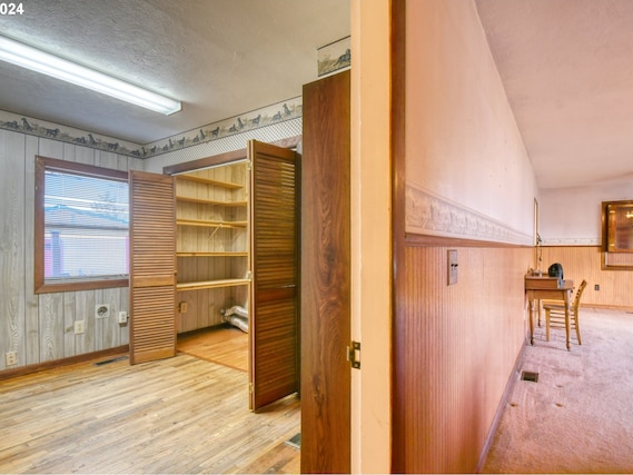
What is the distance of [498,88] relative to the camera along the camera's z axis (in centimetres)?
216

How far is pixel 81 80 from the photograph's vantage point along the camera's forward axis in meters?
2.42

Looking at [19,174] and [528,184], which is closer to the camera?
[19,174]

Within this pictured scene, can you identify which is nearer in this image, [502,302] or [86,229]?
[502,302]

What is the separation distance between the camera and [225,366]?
330cm

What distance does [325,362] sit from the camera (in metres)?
1.27

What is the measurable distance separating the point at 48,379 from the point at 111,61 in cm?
284

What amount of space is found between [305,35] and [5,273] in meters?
3.41

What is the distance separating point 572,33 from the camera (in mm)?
1723

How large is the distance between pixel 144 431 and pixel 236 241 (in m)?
2.98

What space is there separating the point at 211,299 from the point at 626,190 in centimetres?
768

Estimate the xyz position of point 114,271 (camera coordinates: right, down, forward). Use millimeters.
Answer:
(-2339, 401, 3827)

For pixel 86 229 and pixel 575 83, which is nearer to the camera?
pixel 575 83

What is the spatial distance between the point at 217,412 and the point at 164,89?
2535 mm

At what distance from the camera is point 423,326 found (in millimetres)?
977

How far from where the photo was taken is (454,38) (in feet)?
4.12

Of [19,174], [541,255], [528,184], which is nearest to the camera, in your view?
[19,174]

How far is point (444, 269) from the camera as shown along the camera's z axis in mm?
1136

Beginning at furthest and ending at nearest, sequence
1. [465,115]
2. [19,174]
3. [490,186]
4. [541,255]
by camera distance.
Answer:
[541,255], [19,174], [490,186], [465,115]

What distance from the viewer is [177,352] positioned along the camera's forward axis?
12.3 feet

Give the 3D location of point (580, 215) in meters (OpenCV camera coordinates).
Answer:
(5.35, -0.45, 6.29)

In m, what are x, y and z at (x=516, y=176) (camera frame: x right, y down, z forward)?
(1.92, -0.58, 2.99)

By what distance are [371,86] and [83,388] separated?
11.2ft
